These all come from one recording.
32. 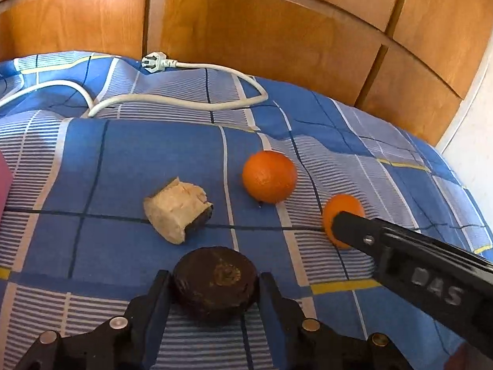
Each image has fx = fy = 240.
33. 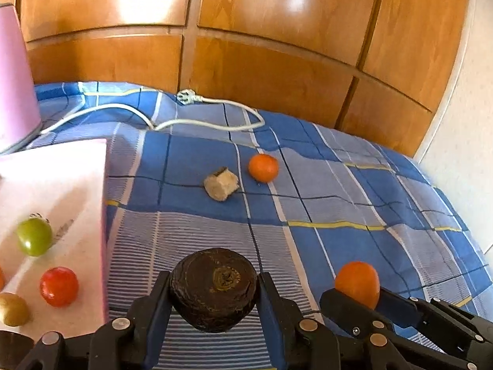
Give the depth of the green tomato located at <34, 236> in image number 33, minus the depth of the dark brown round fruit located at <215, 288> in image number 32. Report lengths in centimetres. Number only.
5.2
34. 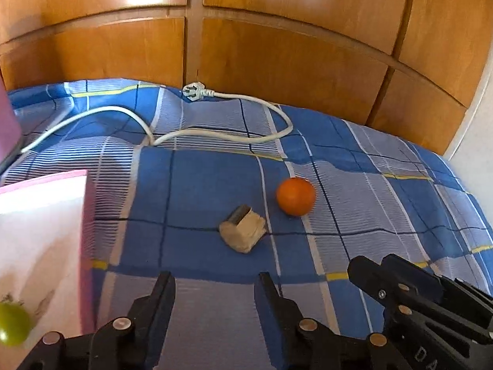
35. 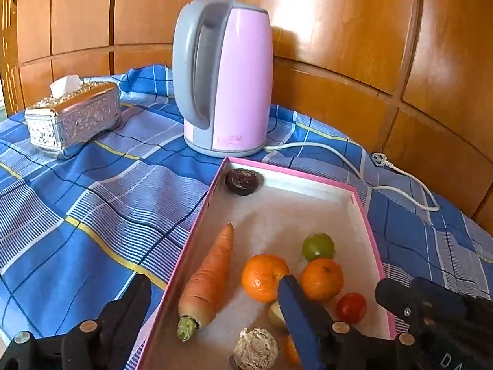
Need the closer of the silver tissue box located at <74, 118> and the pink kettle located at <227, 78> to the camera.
pink kettle
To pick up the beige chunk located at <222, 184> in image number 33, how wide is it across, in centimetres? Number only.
3.7
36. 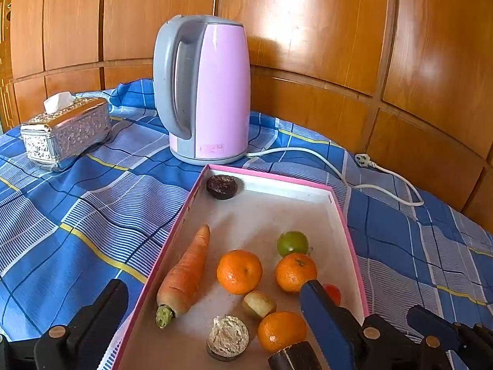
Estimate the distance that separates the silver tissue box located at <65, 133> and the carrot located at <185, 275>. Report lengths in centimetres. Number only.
35.4
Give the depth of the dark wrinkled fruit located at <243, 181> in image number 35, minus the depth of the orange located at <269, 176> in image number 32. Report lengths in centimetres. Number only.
13.9
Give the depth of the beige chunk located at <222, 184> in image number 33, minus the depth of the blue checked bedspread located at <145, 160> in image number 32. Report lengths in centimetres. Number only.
8.5
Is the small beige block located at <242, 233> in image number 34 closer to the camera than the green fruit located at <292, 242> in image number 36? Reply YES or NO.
YES
